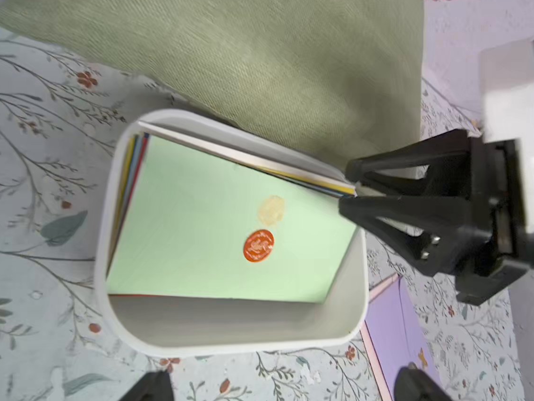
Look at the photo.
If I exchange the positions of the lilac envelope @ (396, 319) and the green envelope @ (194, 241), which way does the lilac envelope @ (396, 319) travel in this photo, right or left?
left
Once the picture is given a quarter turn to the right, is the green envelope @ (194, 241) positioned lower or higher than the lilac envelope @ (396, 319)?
higher
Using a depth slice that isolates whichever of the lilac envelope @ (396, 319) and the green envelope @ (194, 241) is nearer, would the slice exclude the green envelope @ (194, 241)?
no
